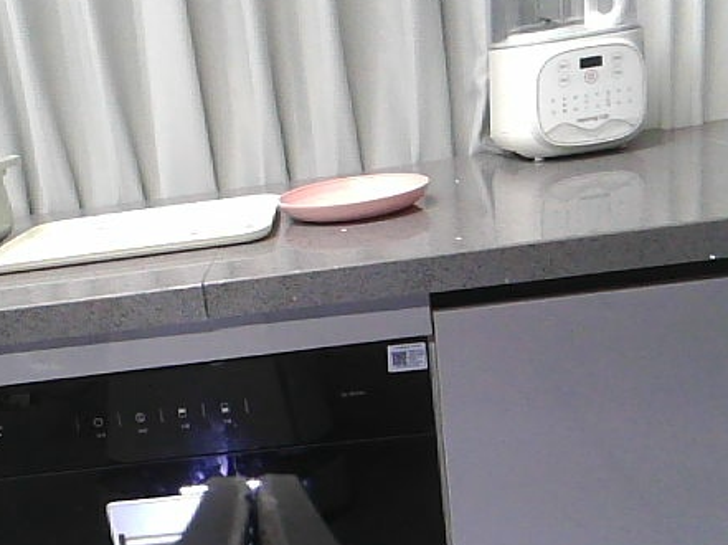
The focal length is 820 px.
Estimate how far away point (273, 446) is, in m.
0.89
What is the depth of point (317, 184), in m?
1.15
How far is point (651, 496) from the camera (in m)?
0.89
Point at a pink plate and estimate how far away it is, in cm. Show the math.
Position in the image: (410, 185)
Endpoints: (281, 206), (425, 189)
Apparent size = √((425 − 281)² + (206 − 189)²) = 145 px
Physical size ≈ 18.0 cm
Distance from the camera = focal length × physical size ÷ apparent size = 820 × 18.0 ÷ 145 = 101.8 cm
